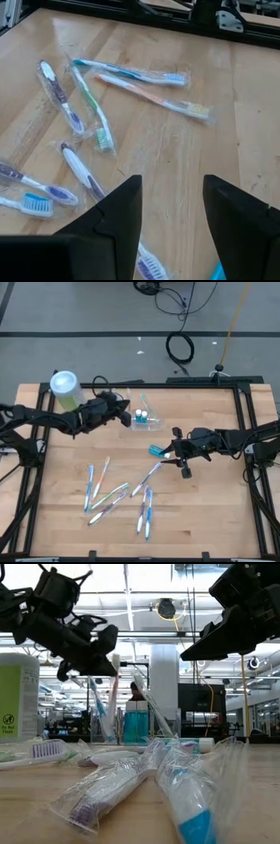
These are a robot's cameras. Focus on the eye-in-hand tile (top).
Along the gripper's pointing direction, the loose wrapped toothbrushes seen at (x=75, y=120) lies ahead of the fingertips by 21.2 centimeters.
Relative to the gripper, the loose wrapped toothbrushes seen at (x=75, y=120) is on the left.
